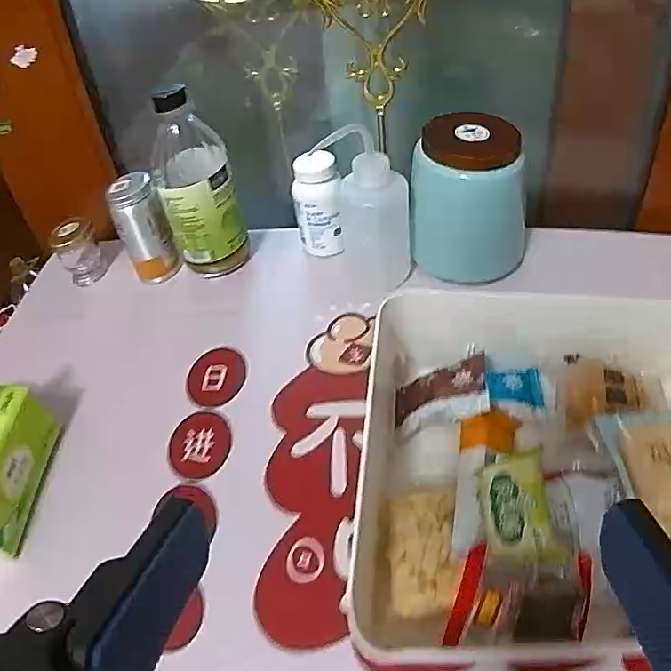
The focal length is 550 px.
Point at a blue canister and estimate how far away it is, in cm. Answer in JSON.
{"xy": [468, 196], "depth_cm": 43.5}
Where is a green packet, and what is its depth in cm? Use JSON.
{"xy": [513, 499], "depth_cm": 31.3}
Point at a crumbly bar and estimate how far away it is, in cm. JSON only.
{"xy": [415, 543], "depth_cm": 32.5}
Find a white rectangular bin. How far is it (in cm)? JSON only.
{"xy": [588, 303], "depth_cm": 37.9}
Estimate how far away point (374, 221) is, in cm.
45.1
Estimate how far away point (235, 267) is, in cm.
53.5
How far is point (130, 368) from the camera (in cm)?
46.5
